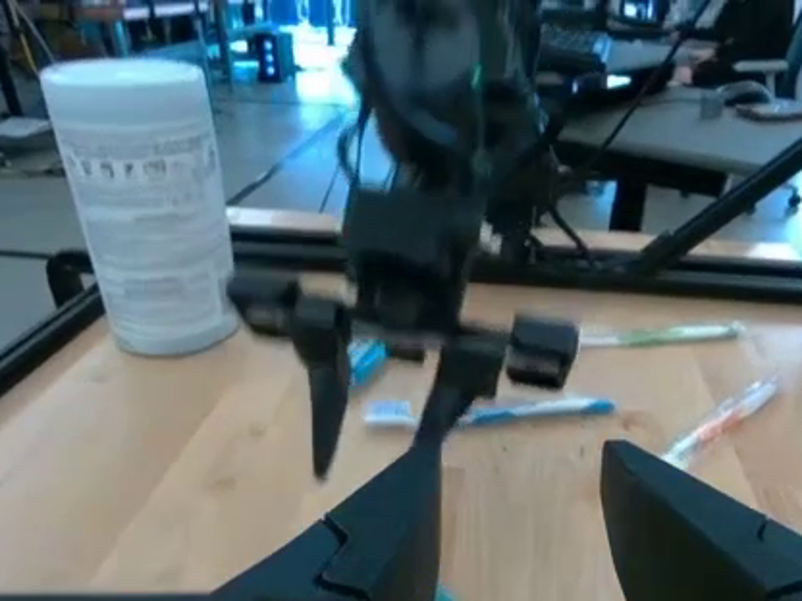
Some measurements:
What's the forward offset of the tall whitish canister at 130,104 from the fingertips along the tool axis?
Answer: Looks like 34.6 centimetres.
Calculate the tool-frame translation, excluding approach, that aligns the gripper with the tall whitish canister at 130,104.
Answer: The gripper should go 23.2 centimetres left and 7.0 centimetres up.
